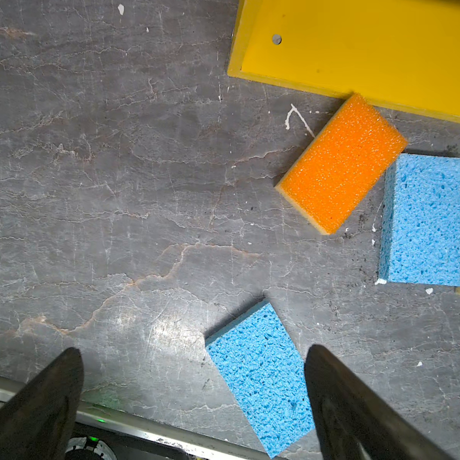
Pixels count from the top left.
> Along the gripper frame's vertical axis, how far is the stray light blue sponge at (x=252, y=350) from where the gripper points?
Move 0.132 m down.
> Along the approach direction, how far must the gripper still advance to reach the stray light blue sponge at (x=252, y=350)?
Approx. 0.108 m.
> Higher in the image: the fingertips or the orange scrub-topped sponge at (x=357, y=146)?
In the image, the orange scrub-topped sponge at (x=357, y=146) appears higher than the fingertips.
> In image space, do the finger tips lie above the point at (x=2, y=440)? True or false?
True.
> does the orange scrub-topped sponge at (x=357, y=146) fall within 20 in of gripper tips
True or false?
True.
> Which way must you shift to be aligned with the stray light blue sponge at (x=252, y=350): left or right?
My answer: right.
